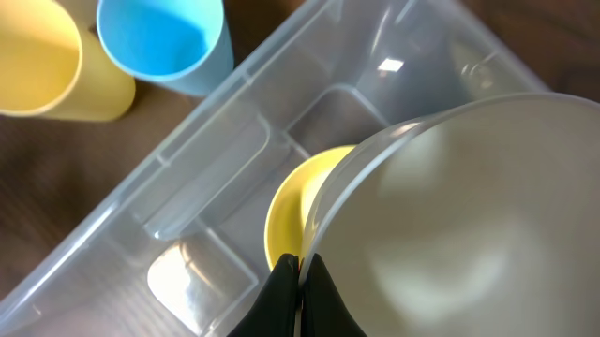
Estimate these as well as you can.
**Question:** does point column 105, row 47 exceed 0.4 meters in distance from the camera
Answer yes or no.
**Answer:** no

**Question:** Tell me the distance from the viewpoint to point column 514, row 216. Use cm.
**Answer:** Somewhere near 13.8 centimeters.

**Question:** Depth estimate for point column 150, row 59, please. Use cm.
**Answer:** Close to 21.5 centimeters.

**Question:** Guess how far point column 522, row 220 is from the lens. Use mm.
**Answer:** Depth: 138 millimeters.

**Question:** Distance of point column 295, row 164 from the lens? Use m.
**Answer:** 0.261 meters, roughly.

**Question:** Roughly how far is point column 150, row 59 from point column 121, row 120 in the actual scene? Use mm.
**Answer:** The distance is about 78 millimeters.

